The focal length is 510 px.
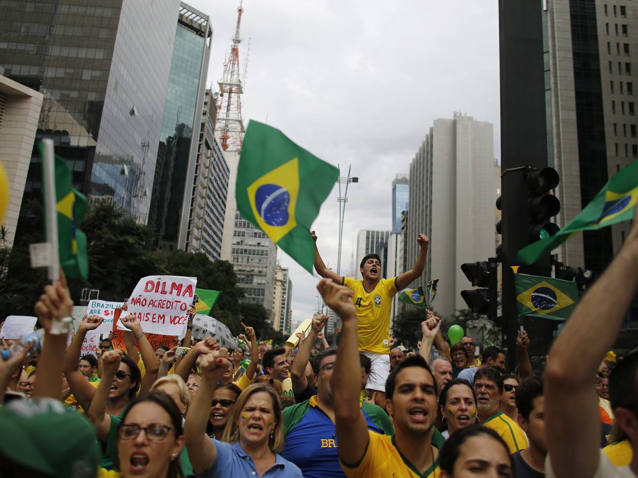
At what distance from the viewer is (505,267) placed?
6.20 m

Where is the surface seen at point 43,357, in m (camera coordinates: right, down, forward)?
(-1.15, 0.50, 2.19)

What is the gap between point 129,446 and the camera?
255 cm

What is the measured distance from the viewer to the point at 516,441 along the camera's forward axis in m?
3.92

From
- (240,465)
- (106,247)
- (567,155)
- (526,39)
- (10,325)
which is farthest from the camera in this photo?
(567,155)

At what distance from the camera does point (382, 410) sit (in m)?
4.40

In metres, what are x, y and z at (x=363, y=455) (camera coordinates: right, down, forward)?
(0.24, 1.16, 2.74)

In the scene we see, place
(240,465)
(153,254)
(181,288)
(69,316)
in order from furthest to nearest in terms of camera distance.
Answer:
(153,254) > (181,288) > (240,465) > (69,316)

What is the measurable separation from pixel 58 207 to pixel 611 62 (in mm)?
68589

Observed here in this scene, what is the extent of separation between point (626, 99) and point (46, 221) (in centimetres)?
6832

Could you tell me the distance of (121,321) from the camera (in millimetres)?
4786

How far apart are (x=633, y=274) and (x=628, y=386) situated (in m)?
0.49

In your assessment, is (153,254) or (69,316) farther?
(153,254)

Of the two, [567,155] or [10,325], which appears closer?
[10,325]

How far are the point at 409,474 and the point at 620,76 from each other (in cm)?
6755

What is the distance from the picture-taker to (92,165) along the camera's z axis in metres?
53.3

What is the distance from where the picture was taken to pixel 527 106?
6.51 metres

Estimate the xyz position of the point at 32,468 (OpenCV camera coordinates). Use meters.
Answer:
(-0.78, 0.63, 1.44)

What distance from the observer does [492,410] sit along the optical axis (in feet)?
14.9

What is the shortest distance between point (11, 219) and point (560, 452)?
4411 cm

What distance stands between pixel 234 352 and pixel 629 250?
5089mm

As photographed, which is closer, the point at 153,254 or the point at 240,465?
the point at 240,465

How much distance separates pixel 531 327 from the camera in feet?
19.9
